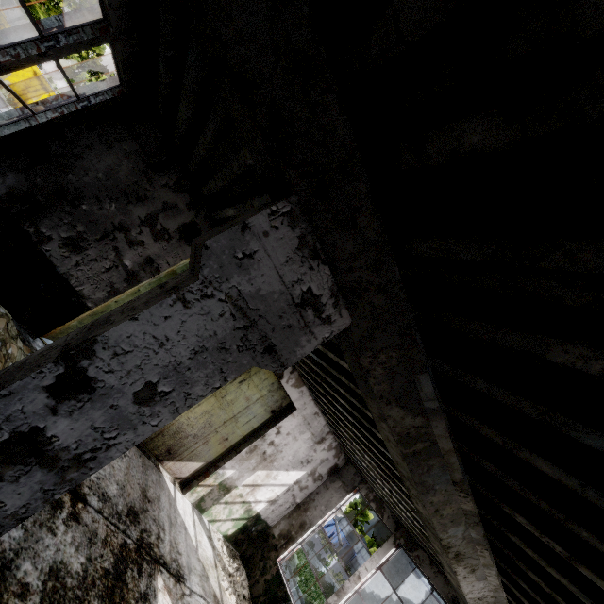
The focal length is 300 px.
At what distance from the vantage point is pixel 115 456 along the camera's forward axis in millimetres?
1438

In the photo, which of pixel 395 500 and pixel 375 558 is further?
pixel 375 558

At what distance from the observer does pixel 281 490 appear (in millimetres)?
9828

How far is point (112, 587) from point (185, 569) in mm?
2478

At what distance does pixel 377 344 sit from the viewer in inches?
82.6

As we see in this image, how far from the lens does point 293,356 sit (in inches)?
68.5

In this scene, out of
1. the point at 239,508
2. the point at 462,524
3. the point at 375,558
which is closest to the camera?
the point at 462,524

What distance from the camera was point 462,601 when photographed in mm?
3824

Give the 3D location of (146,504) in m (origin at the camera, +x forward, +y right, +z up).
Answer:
(6.51, -3.35, -4.36)

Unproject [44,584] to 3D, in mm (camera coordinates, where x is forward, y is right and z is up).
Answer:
(3570, -3040, -3342)

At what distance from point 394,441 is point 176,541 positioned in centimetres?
695

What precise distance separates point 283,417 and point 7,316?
7020 mm

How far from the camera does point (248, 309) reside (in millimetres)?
1569

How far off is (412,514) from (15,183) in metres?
10.5

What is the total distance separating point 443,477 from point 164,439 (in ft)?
25.2

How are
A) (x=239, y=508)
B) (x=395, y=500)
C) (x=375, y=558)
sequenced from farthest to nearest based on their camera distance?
(x=239, y=508), (x=375, y=558), (x=395, y=500)

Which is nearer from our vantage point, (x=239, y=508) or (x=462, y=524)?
(x=462, y=524)

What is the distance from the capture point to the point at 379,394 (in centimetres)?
227

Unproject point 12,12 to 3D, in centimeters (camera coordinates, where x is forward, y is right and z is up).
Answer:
(2348, -2249, 2249)

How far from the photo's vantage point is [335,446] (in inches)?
411

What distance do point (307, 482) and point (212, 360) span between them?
34.3 feet

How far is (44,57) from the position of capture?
153 inches

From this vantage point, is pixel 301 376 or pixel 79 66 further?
pixel 79 66
